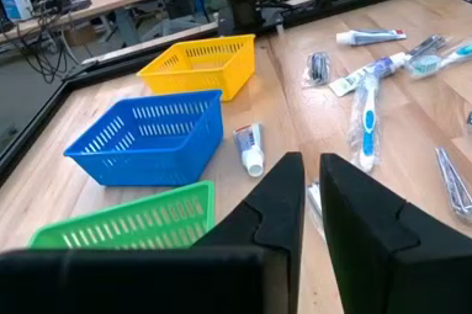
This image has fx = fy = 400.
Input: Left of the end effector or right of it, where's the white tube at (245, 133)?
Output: left
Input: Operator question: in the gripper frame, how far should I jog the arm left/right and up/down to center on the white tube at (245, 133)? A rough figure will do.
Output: left by 45 mm, down by 129 mm
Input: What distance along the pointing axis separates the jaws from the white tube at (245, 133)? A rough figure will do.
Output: 316 mm
